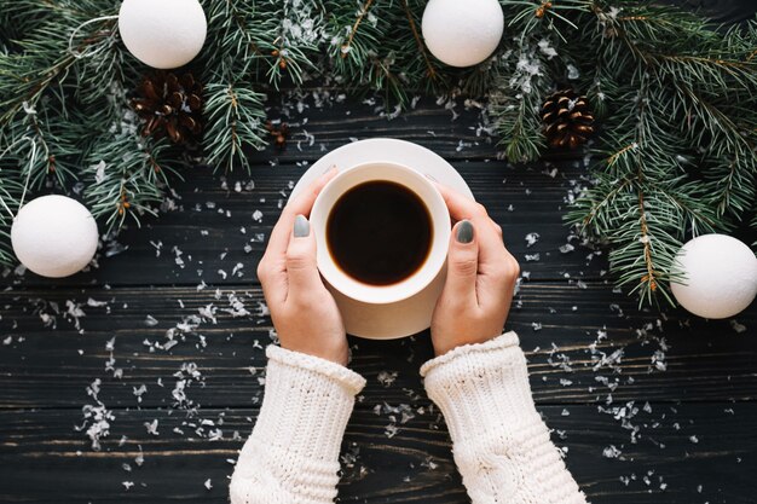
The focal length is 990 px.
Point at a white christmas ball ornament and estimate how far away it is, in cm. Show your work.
Position in the image: (55, 236)
Endpoints: (11, 229), (96, 243)
Span in pixels = sqrt((96 - 11)^2 + (243 - 229)^2) = 86 px
Physical span ≈ 6.3 cm
Distance from the camera = focal length * physical span / span in pixels = 990 * 6.3 / 86 = 72.5 cm
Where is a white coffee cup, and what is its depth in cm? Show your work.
Position in the image: (435, 221)
Endpoints: (375, 162), (388, 302)
Span in pixels = sqrt((388 - 375)^2 + (302 - 162)^2) = 141 px
Physical span ≈ 10.1 cm
Distance from the camera = focal length * physical span / span in pixels = 990 * 10.1 / 141 = 70.9 cm
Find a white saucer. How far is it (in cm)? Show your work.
Position in the image: (426, 297)
Endpoints: (385, 138), (392, 339)
Span in pixels = sqrt((392 - 385)^2 + (339 - 138)^2) = 201 px
Physical span ≈ 14.8 cm
Distance from the camera = focal length * physical span / span in pixels = 990 * 14.8 / 201 = 72.9 cm
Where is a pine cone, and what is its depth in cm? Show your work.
Position in the image: (169, 106)
Endpoints: (146, 76), (195, 140)
Span in pixels = sqrt((195 - 146)^2 + (140 - 76)^2) = 81 px
Physical span ≈ 6.0 cm
Distance from the camera = focal length * physical span / span in pixels = 990 * 6.0 / 81 = 73.3 cm
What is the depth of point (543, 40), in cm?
74.7
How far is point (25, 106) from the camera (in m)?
0.75
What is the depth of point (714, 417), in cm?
77.6
